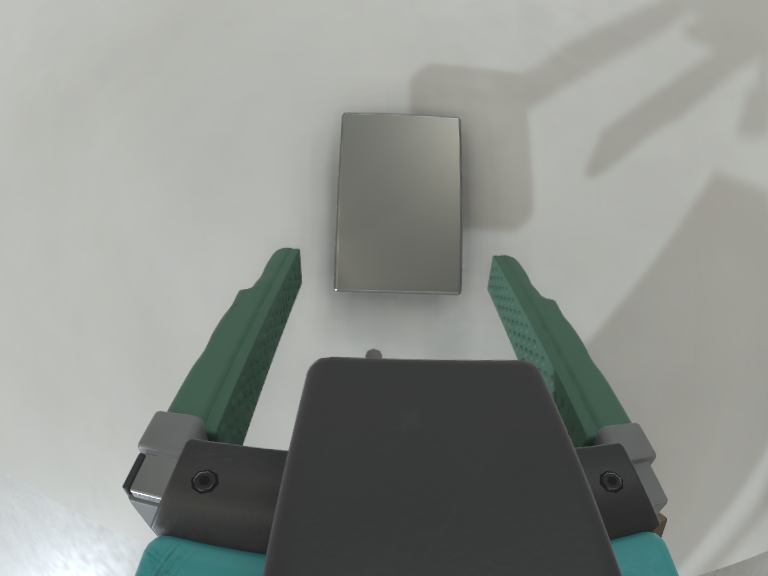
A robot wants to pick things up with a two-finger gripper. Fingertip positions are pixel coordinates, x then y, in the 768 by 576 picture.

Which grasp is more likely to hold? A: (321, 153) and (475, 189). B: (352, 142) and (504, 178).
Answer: A

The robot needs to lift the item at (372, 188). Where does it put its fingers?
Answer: [[318, 205], [475, 209]]

